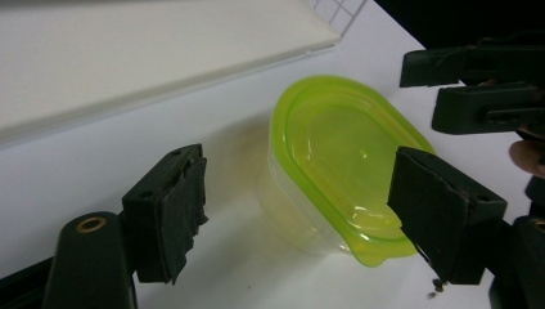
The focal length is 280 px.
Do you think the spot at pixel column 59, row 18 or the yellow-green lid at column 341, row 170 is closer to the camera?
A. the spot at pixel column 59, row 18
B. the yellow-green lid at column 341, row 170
B
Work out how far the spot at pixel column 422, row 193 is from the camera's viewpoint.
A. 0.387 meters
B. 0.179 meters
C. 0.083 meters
C
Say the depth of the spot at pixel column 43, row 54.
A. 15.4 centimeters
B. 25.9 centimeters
A
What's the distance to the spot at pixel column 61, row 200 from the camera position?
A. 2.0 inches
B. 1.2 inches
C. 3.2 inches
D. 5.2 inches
D
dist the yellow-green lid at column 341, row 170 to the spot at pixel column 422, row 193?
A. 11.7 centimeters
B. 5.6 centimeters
B
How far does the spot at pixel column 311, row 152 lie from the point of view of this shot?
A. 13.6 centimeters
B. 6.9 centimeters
A
